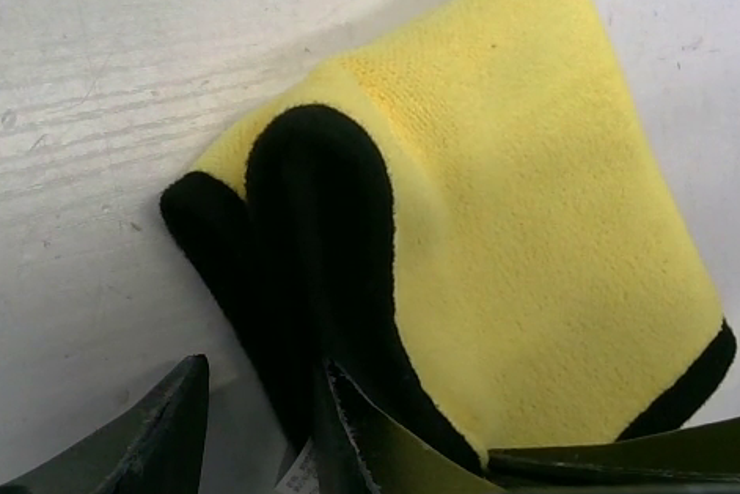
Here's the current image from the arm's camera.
<question>To hold on to the yellow cloth near <558, 299> for as long as possible while panning, which way should the camera go, left or right?</question>
<answer>right</answer>
<question>Should a rope on the yellow cloth near <558, 299> be pulled leftwards to centre it in the frame?</question>
<answer>yes</answer>
